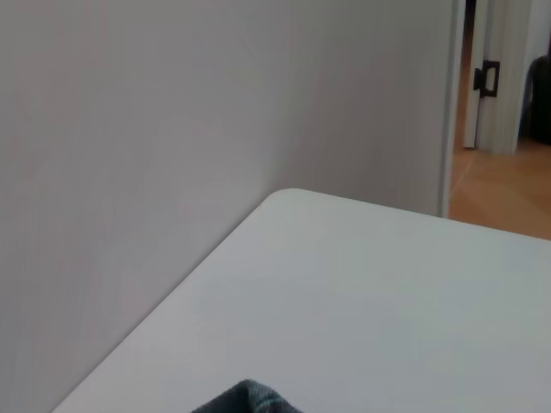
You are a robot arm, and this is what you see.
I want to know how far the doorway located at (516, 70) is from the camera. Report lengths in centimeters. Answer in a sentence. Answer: The distance between the lens and the doorway located at (516, 70) is 204.8 centimeters.
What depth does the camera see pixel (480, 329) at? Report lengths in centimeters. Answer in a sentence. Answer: From where the picture was taken, pixel (480, 329) is about 51.4 centimeters away.
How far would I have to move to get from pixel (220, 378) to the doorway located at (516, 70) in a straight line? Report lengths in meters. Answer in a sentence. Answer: The segment joining pixel (220, 378) and the doorway located at (516, 70) has a length of 1.827 meters.
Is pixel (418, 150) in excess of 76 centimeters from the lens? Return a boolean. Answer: True
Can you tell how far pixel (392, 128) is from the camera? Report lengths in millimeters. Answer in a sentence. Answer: From where the picture was taken, pixel (392, 128) is about 1054 millimeters away.
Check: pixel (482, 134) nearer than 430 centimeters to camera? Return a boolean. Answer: True
